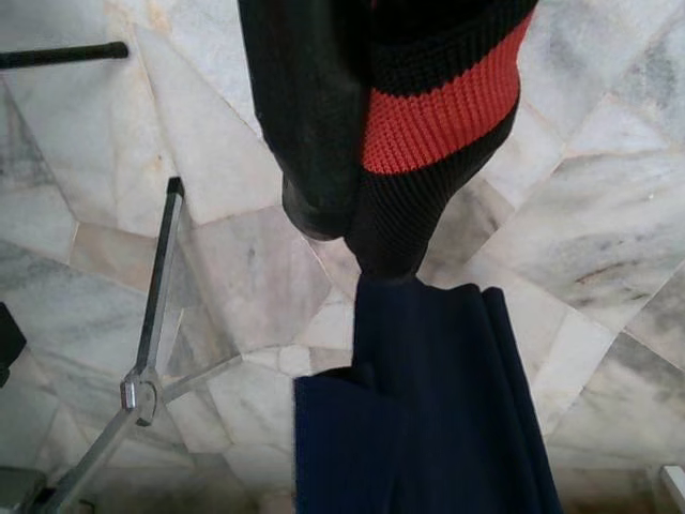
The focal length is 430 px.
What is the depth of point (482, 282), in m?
0.793
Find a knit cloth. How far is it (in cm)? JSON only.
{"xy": [445, 90], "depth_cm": 5.8}
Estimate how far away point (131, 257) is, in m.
0.844
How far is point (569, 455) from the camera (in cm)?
100.1
